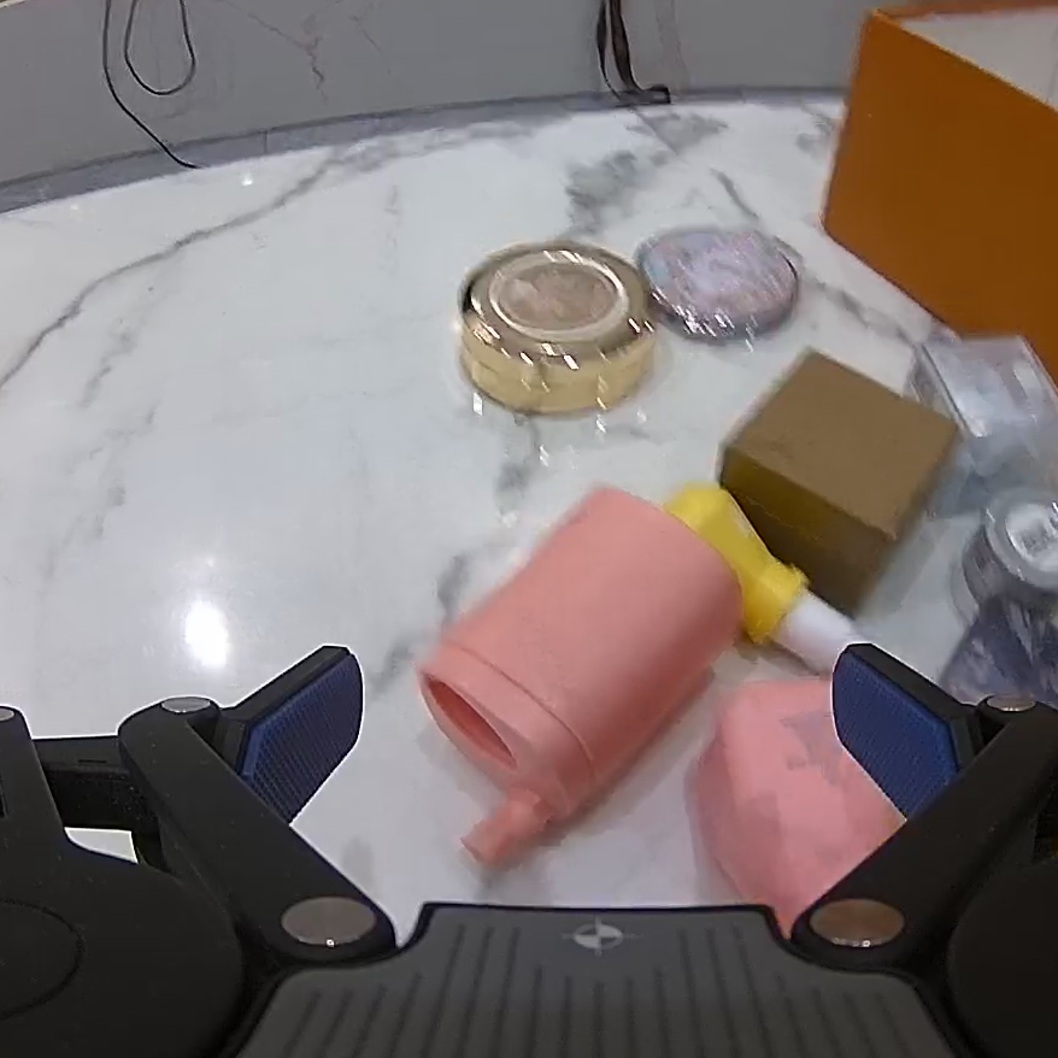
Any idea how wide the pink bottle near 562,676 is? (in inches) Roughly is fine.
Answer: 2
Does a 4 inches opening suffice to grasp the gold compact across its width?
Answer: yes
What's the camera depth reading for the gold compact? (in inches) Roughly is fine.
Answer: 13
The pink bottle near 562,676 — real length? (in inches) Roughly is fine.
Answer: 3
